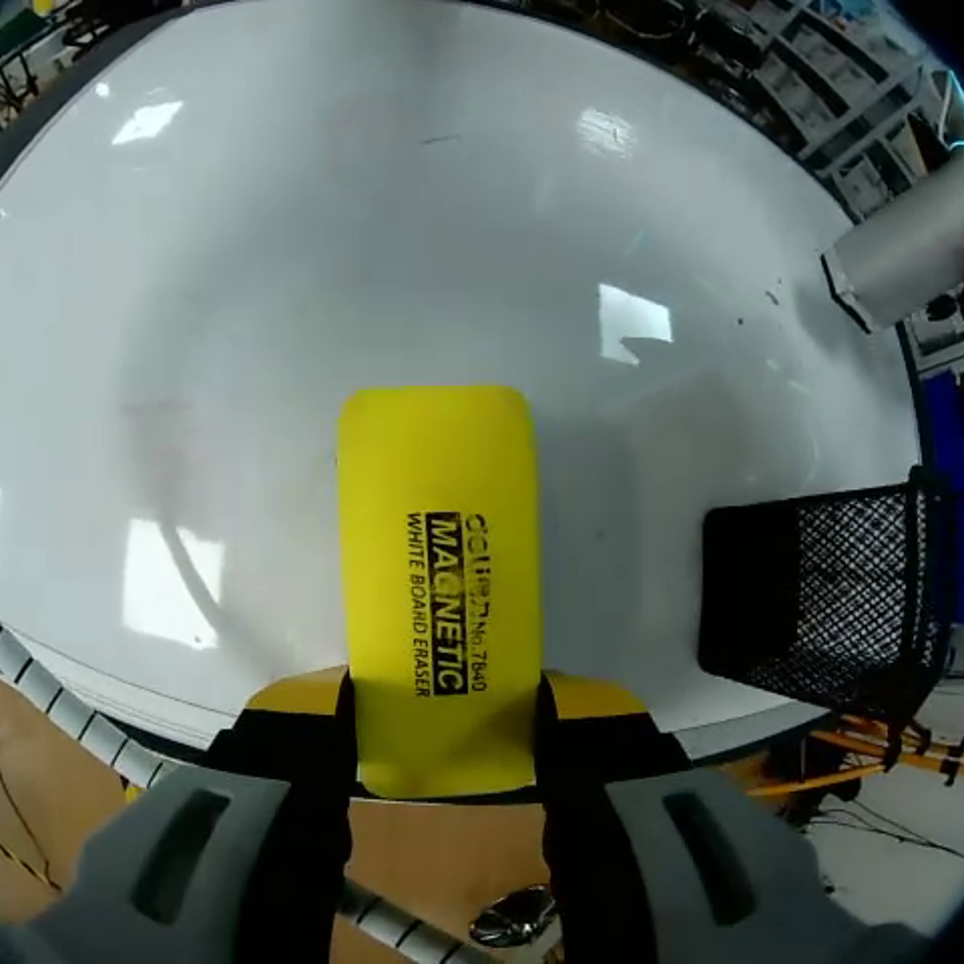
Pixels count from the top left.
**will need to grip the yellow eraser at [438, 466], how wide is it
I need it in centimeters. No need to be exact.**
4 centimeters

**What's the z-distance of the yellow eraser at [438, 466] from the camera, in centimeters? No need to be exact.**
9 centimeters

